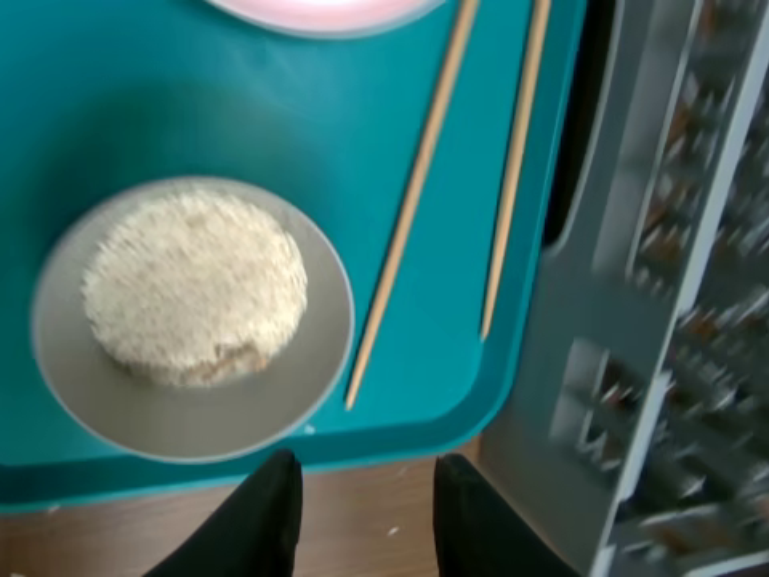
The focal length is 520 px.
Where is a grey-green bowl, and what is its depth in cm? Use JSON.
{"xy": [193, 425], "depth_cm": 23.8}
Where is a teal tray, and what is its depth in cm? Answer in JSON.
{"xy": [50, 103], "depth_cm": 20.4}
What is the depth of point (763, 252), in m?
0.34
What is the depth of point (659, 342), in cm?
22.2
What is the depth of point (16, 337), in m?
0.23
